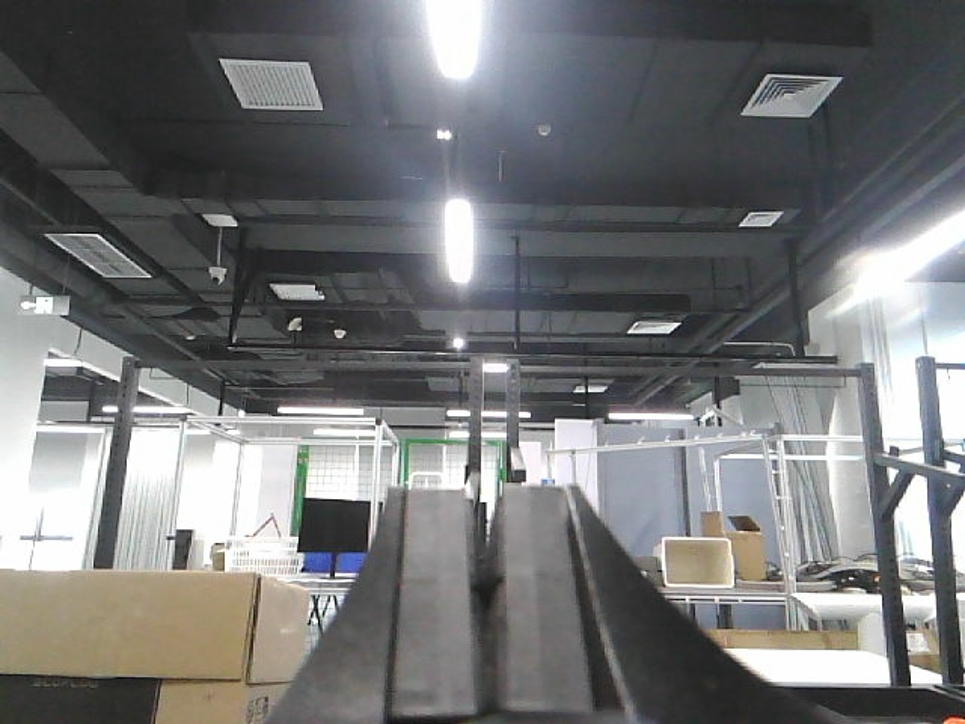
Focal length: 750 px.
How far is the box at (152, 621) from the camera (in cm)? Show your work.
True size ≈ 13.2 cm
Endpoints: (150, 677), (154, 572)
Apparent size = sqrt((154 - 150)^2 + (677 - 572)^2) = 105 px
Depth = focal length * true size / apparent size = 750 * 13.2 / 105 = 94.3 cm
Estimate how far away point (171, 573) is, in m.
0.953
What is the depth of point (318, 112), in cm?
411.3
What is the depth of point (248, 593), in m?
1.005
